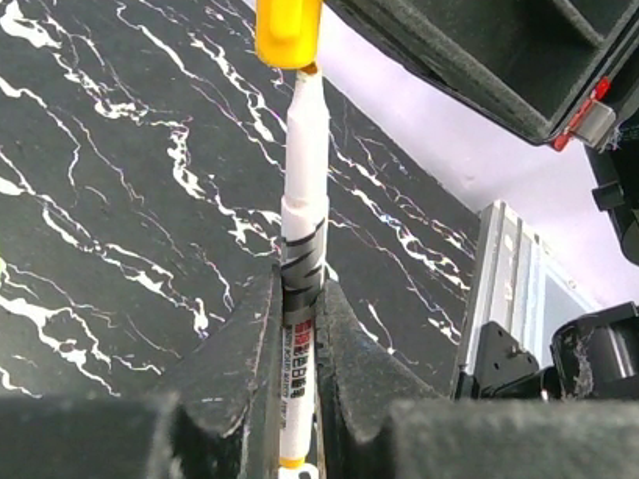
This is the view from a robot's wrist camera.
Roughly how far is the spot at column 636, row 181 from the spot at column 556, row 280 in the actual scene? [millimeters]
It's about 490mm.
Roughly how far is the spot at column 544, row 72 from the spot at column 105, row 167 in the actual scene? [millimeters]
It's about 312mm.
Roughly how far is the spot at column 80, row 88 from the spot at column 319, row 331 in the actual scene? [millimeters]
It's about 356mm.
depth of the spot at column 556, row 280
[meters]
Somewhere near 0.708m.
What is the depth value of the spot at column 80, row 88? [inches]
16.0in, roughly.
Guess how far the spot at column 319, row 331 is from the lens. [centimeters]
It's 11.3cm away.
